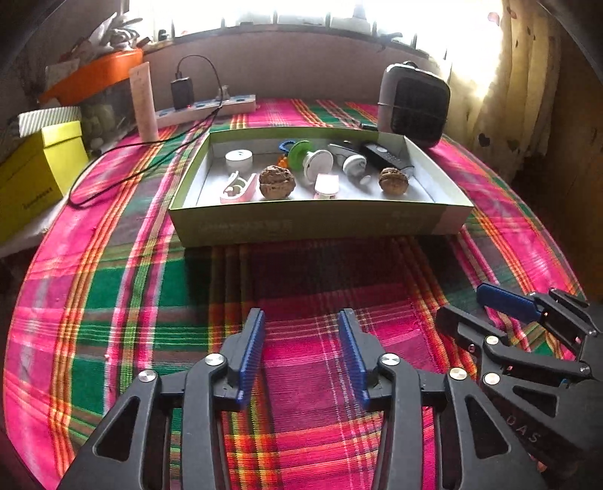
### How far from the camera would you say the white round cap @ (238, 157) is?
~20.6 cm

### the green-and-white spool @ (309, 156) vs the dark remote @ (384, 155), which is further away
the dark remote

### Depth of the box @ (320, 222) from the viewer?
~15.3 cm

